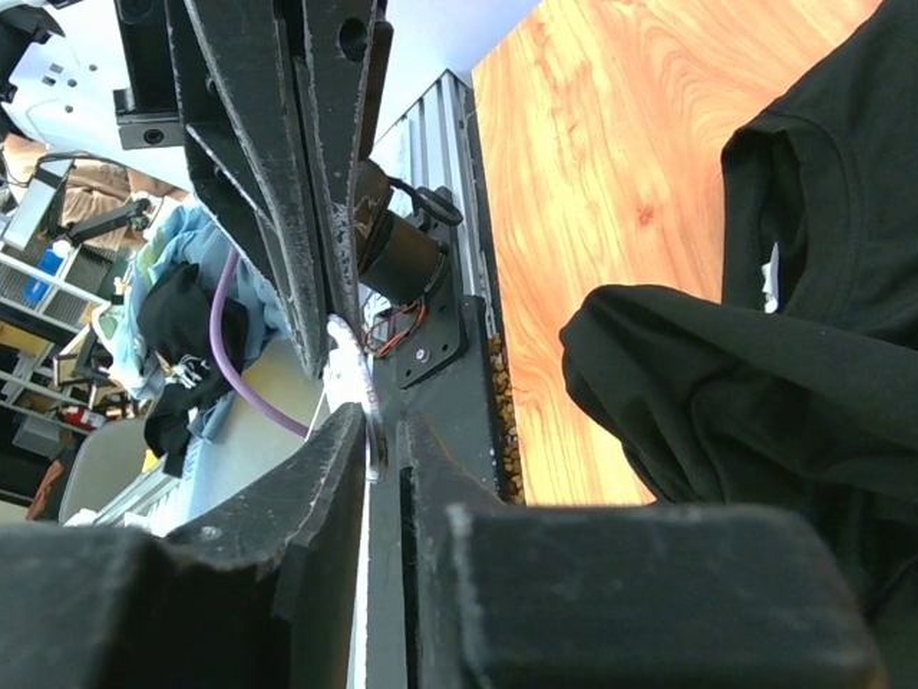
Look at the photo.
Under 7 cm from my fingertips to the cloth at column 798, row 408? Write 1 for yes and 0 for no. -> 0
